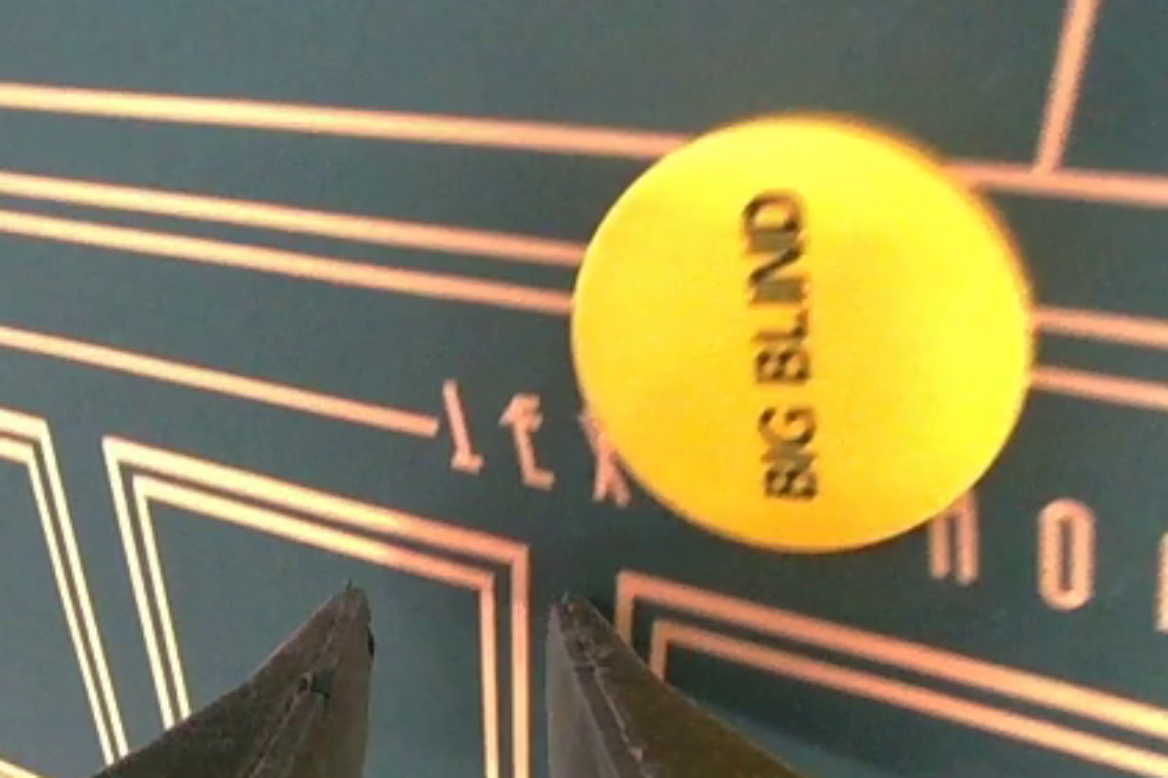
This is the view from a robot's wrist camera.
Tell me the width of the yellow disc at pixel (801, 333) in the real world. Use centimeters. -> 4.7
